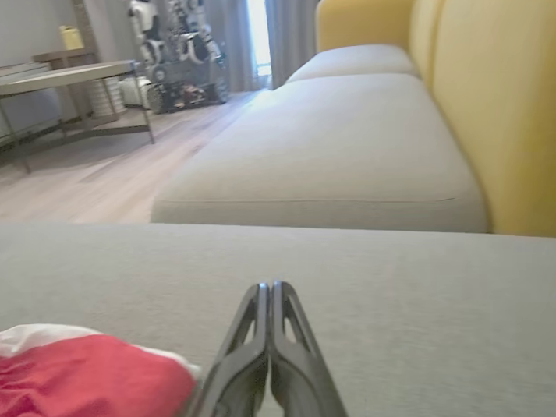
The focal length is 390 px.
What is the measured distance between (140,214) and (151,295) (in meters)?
1.249

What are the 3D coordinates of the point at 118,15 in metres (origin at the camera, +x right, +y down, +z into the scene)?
(-1.519, -1.822, 3.836)

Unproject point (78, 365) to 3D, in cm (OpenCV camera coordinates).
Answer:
(-12.0, 9.4, 21.4)

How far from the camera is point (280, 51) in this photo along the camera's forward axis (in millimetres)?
3778

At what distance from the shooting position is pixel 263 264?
1.185ft

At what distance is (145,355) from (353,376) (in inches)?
5.05

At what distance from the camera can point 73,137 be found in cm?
264.4

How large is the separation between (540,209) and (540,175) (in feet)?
0.143

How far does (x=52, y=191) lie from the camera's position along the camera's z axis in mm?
1847

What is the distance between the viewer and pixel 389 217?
0.587 meters

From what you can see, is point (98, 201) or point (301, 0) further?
point (301, 0)

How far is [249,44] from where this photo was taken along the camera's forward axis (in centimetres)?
377.9

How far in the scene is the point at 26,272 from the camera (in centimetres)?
39.9

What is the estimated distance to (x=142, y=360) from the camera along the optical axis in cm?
20.9

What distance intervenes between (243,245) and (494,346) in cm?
24.7

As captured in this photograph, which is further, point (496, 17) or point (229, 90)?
point (229, 90)

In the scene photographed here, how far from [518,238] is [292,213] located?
1.045ft

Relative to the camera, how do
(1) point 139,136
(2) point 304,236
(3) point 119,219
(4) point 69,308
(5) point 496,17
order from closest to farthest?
1. (4) point 69,308
2. (2) point 304,236
3. (5) point 496,17
4. (3) point 119,219
5. (1) point 139,136

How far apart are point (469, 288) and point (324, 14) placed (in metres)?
2.860

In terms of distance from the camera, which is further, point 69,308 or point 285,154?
point 285,154

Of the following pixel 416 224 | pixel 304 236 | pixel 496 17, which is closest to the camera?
pixel 304 236

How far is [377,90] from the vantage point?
121.4cm

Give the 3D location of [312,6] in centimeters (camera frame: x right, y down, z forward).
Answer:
(29.1, -173.0, 358.0)
